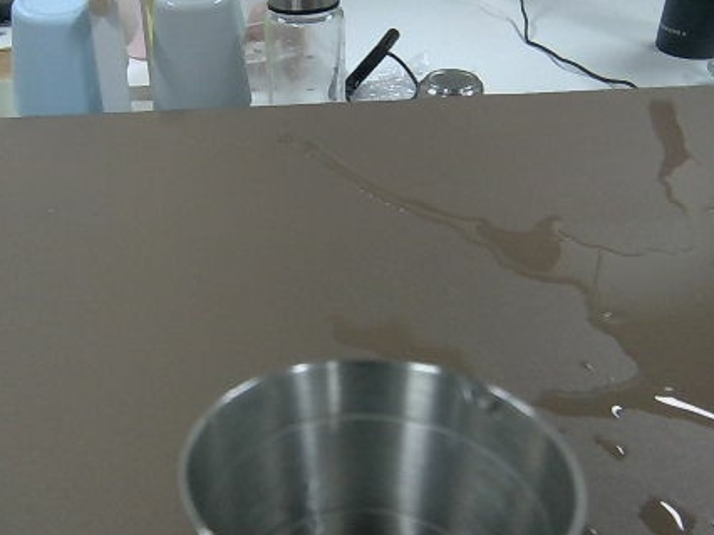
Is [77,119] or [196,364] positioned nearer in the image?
[196,364]

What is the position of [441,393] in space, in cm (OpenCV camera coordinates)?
(2.3, 3.5, 22.1)

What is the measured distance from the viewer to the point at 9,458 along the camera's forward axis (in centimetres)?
27.5

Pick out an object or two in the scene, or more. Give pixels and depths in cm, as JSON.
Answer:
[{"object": "steel cup", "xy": [384, 503], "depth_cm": 22.5}]

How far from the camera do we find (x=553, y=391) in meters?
0.31

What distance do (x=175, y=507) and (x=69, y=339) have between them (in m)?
0.10

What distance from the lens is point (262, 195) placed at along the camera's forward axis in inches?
16.74

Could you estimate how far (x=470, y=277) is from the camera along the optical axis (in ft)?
1.21

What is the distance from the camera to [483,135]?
48.6cm

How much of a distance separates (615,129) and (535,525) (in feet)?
1.13

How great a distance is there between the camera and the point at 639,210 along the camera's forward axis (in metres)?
0.42

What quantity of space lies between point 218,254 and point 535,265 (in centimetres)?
15.2

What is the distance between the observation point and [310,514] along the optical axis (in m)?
0.22

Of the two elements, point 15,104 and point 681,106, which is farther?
point 15,104

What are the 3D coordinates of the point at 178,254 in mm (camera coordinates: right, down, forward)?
(-88, -7, 379)

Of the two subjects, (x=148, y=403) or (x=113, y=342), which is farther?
(x=113, y=342)

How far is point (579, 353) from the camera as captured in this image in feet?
1.08

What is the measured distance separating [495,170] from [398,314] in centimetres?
14.3
